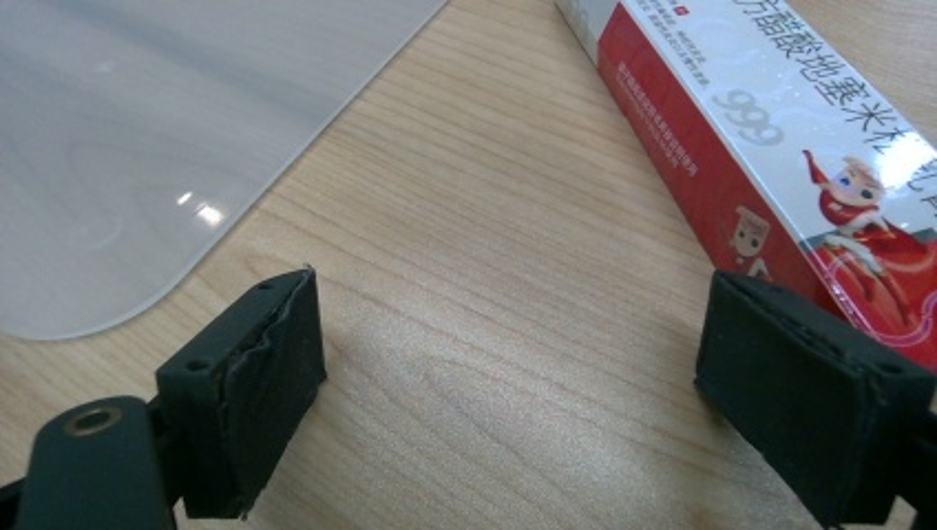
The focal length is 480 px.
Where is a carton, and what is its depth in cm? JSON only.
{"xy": [796, 142], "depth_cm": 10.0}
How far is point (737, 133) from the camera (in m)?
0.102
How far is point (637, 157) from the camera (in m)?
0.129
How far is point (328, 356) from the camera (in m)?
0.104
